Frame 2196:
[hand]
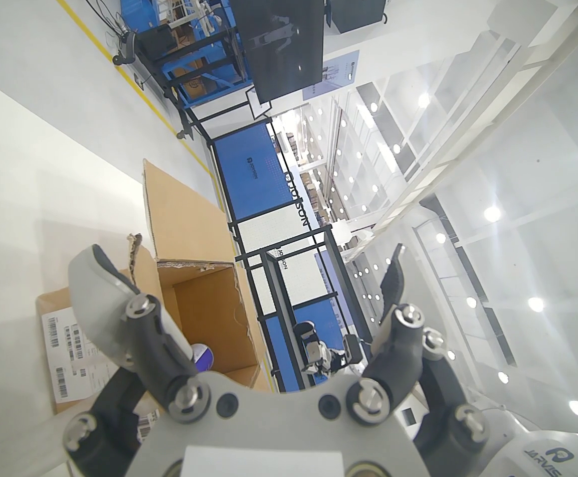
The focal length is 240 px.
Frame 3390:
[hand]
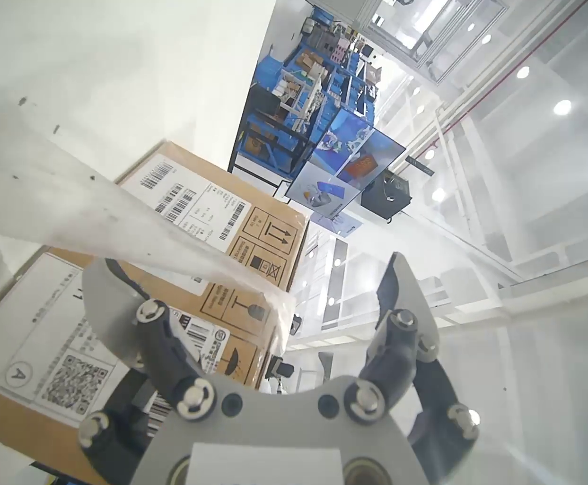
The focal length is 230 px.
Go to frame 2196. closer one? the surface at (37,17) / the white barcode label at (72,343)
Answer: The white barcode label at (72,343)
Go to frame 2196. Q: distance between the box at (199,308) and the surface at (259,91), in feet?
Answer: About 9.3 ft
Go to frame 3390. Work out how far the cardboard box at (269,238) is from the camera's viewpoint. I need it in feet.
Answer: About 0.7 ft
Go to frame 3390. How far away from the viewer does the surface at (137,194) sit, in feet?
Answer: About 0.5 ft
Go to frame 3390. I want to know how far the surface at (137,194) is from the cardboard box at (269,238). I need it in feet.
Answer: About 0.4 ft
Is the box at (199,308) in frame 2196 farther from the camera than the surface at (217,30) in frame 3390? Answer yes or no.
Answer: Yes
